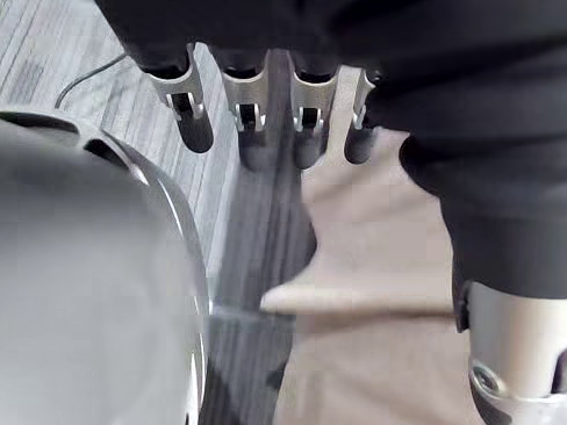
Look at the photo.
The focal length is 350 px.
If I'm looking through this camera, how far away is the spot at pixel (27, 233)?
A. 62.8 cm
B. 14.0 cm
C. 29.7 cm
B.
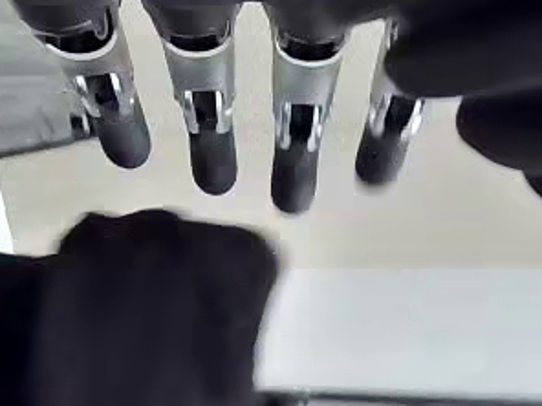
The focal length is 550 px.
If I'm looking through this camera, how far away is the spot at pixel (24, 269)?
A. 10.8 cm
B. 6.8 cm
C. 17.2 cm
A.
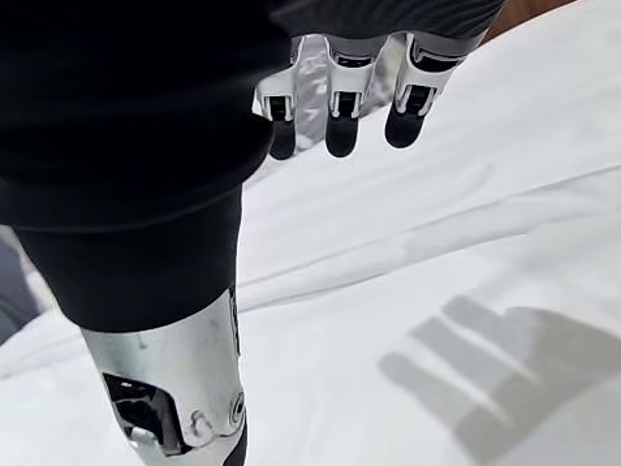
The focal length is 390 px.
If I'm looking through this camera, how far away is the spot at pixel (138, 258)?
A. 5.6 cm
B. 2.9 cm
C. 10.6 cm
A.
